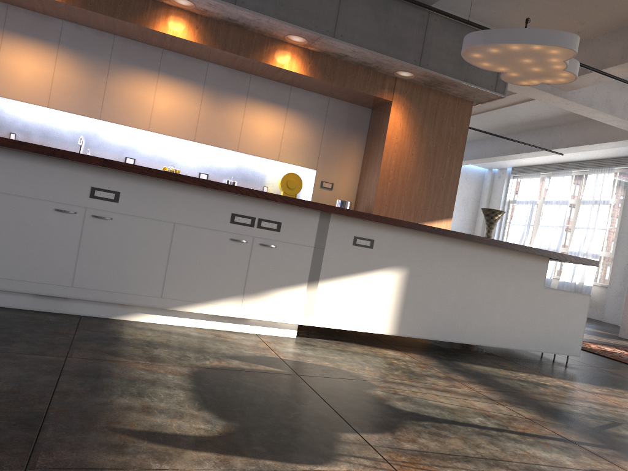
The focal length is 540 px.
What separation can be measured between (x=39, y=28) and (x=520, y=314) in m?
5.32

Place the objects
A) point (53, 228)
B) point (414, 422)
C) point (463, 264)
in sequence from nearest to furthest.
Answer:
1. point (414, 422)
2. point (53, 228)
3. point (463, 264)

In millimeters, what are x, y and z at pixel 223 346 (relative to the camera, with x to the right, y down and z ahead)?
(-665, 582, 3181)

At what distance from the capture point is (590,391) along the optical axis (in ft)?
12.6

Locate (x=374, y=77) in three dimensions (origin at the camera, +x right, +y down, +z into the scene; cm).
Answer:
(42, -192, 615)

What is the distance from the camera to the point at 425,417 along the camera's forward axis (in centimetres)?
249

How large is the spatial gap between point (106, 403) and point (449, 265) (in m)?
2.86

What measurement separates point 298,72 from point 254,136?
0.91m

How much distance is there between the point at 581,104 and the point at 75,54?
265 inches

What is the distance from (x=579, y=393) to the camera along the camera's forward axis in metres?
3.71

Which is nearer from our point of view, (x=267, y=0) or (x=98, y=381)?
(x=98, y=381)

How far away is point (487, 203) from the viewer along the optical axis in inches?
693

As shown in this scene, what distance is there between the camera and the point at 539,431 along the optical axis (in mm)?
2601

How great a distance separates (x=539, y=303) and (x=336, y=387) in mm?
2523

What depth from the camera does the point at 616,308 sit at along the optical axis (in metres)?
12.6

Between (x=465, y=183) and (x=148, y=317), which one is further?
(x=465, y=183)

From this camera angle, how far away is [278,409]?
7.30 ft

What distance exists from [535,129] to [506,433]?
1080cm

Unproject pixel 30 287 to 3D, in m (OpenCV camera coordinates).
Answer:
(-1.79, 0.24, 3.17)

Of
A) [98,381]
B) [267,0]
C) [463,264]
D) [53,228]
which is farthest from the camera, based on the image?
[267,0]

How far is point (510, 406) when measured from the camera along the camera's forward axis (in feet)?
9.77

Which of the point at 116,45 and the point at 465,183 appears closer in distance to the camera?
the point at 116,45

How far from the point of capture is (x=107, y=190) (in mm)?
3279
